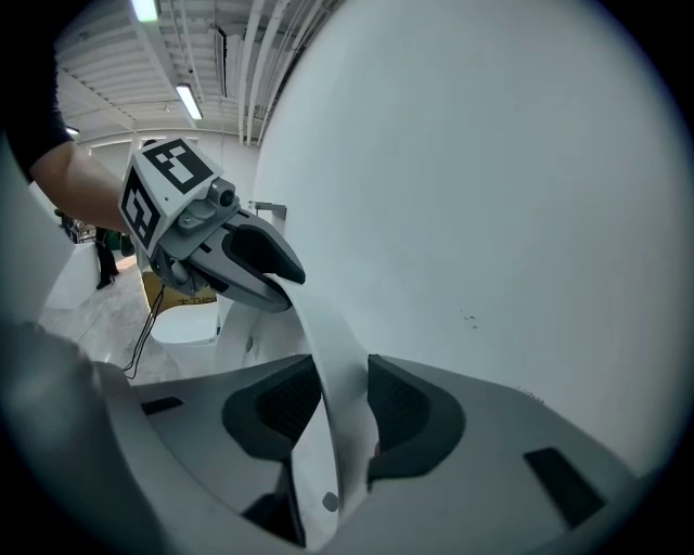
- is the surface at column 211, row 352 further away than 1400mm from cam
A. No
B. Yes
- A
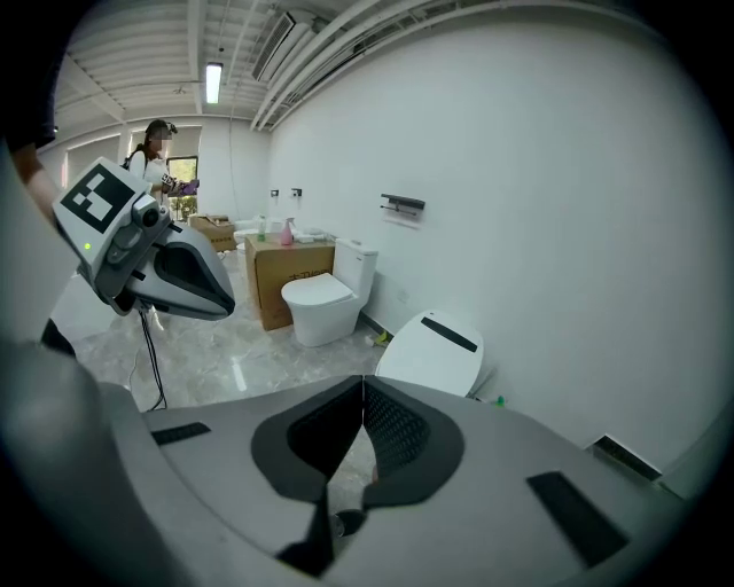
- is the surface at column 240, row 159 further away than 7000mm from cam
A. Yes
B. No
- B
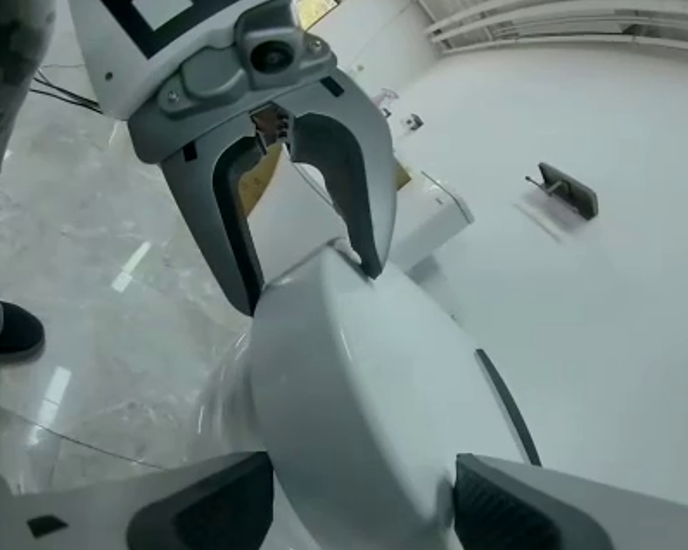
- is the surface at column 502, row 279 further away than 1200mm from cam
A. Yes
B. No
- B
